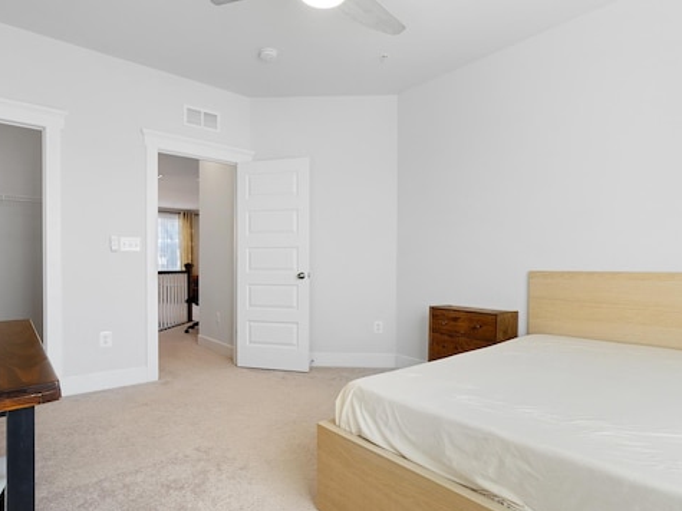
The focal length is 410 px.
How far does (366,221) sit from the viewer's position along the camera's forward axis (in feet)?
13.3

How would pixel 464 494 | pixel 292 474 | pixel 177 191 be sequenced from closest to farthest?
pixel 464 494
pixel 292 474
pixel 177 191

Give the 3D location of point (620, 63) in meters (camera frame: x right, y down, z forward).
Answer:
(1.72, -1.17, 2.53)

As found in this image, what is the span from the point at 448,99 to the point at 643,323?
2280mm

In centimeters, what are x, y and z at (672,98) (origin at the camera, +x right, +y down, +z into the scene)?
(187, -88, 231)

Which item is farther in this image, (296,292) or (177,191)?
(177,191)

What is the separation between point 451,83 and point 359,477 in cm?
321

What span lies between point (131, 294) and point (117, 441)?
4.66ft

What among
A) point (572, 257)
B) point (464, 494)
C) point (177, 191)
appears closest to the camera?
point (464, 494)

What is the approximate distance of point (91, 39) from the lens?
3.16 meters

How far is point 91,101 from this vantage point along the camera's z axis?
330 cm

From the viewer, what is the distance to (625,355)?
2.01 metres

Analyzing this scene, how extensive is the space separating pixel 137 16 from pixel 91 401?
8.74ft

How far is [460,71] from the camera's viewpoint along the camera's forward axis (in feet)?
11.4

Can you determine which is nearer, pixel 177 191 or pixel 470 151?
pixel 470 151

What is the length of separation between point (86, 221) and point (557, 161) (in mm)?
3491

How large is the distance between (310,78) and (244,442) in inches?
118

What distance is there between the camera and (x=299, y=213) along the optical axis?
155 inches

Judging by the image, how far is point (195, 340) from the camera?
533cm

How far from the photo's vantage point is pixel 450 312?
302 centimetres

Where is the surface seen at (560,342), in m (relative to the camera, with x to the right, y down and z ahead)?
(1.30, 0.51, 2.37)

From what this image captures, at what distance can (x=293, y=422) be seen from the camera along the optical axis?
2546 mm
